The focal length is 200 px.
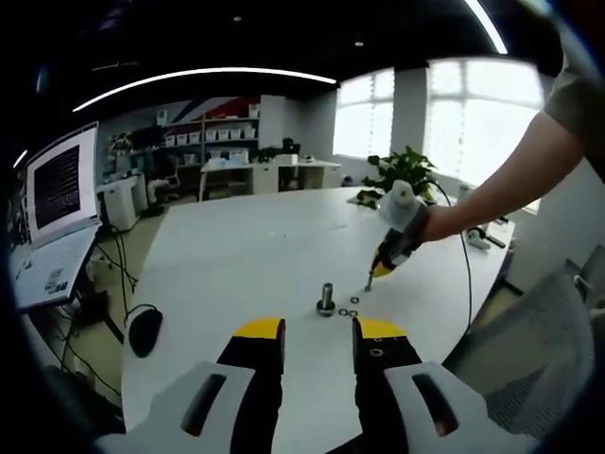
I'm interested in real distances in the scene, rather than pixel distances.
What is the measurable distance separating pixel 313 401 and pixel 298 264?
35.4cm

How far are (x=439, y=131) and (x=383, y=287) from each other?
2656mm

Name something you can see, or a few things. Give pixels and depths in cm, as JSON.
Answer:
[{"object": "stud", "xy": [326, 297], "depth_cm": 35.1}]

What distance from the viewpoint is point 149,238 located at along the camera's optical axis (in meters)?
2.08

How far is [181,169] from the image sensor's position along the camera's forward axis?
13.548ft

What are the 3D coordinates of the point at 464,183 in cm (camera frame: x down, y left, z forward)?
(-58.9, -184.1, 191.5)

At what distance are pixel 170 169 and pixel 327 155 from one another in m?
4.06

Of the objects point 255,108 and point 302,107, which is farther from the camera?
point 302,107

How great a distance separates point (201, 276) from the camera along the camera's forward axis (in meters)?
0.43

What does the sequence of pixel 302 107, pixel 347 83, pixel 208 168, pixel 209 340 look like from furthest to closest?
pixel 302 107 > pixel 347 83 > pixel 208 168 > pixel 209 340

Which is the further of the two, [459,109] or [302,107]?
[302,107]

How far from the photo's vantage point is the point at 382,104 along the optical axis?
290.4 centimetres

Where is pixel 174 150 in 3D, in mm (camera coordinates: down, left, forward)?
(-2074, 3613, 3893)

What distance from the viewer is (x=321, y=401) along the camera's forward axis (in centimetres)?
20.1

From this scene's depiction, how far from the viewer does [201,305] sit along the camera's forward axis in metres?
0.34

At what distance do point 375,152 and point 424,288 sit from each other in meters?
3.37

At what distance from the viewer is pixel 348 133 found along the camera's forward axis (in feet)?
12.65

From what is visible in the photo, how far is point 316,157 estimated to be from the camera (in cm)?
501.2
